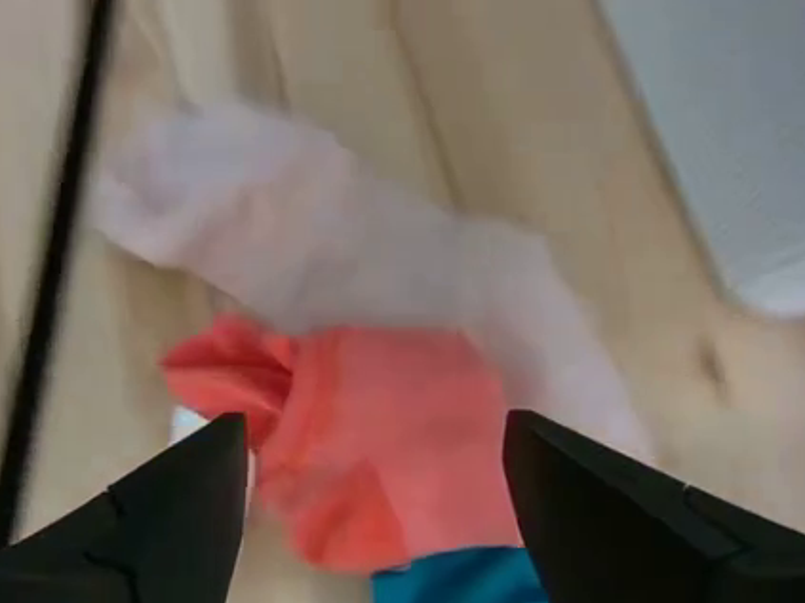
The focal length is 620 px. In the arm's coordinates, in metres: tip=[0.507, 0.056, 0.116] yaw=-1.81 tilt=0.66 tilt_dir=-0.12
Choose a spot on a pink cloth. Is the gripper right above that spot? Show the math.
Pink cloth: pixel (391, 457)
Where the gripper would land: (391, 486)
Offset right in the picture: about 0.000 m
Offset up in the picture: about 0.009 m
Picture right, in the arm's axes = (cos(yaw), sin(yaw)) = (cos(-1.81), sin(-1.81)) = (-0.237, -0.972)
Picture up, in the arm's axes = (-sin(yaw), cos(yaw)) = (0.972, -0.237)
Move = offset right * picture right + offset up * picture up = 0.000 * (-0.237, -0.972) + 0.009 * (0.972, -0.237) = (0.009, -0.002) m
Goal = tip + move = (0.507, 0.056) + (0.009, -0.002) = (0.516, 0.054) m
Distance to move = sqrt(0.009^2 + (-0.002)^2) = 0.009 m
Lined up (within 0.02 m)? 0.009 < 0.02, so yes
